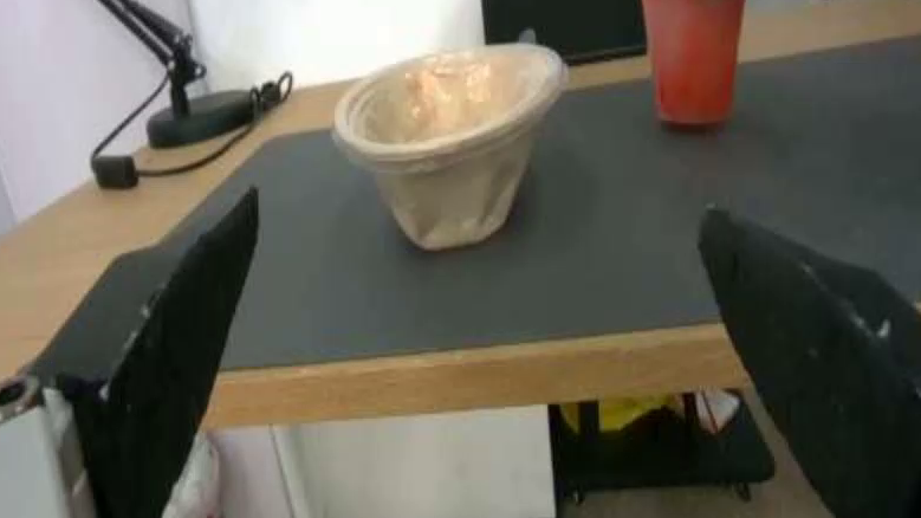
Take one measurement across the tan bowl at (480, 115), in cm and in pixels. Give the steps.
Physical span: about 14.0 cm
Edge pixels: (381, 191), (558, 57)
Apparent span = sqrt((558 - 381)^2 + (191 - 57)^2) = 222 px
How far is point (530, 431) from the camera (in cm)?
116.3
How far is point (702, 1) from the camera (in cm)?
40.9
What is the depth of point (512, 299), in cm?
30.9
